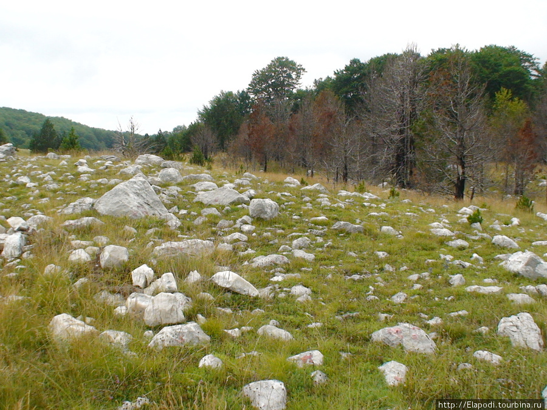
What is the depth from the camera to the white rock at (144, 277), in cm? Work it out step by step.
Opposite edges: (143, 264), (142, 288)
Actual size across the view ≈ 28.8 cm
Apparent size = √((143 − 142)² + (288 − 264)²) = 24 px
Focal length ≈ 320 px
Depth = focal length × actual size / apparent size = 320 × 28.8 / 24 = 384.0 cm
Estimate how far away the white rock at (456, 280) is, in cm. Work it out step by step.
Opposite edges: (448, 281), (465, 281)
Actual size across the view ≈ 22.8 cm
Apparent size = 465 − 448 = 17 px
Depth = focal length × actual size / apparent size = 320 × 22.8 / 17 = 429.2 cm
